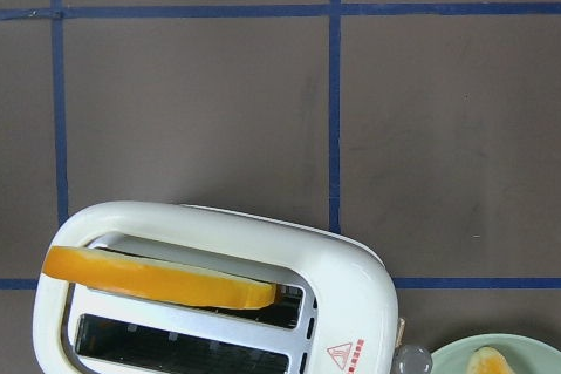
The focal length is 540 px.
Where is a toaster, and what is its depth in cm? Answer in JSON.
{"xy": [291, 371], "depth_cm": 33.2}
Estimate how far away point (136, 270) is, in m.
0.246
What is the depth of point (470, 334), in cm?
49.5
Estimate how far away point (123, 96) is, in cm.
48.1
